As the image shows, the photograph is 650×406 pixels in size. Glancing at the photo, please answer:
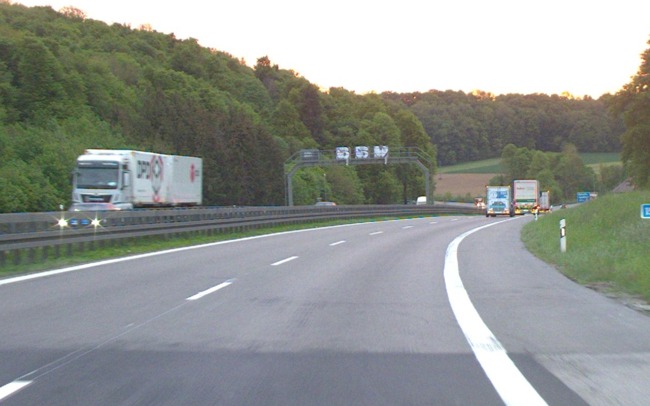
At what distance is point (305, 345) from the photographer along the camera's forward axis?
19.0 meters

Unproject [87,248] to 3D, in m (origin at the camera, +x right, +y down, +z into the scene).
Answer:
(-5.72, 1.08, 43.26)

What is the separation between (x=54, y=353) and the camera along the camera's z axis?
1778 cm

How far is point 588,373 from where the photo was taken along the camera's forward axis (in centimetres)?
1586

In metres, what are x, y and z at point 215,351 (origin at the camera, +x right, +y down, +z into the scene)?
(-1.10, 1.50, 18.18)

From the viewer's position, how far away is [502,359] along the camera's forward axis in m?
17.2

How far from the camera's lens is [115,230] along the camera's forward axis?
4486cm

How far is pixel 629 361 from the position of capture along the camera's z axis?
16966 millimetres

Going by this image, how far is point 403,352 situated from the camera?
1815 cm

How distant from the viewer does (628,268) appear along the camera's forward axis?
34.8 m

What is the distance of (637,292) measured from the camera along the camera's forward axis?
2908cm
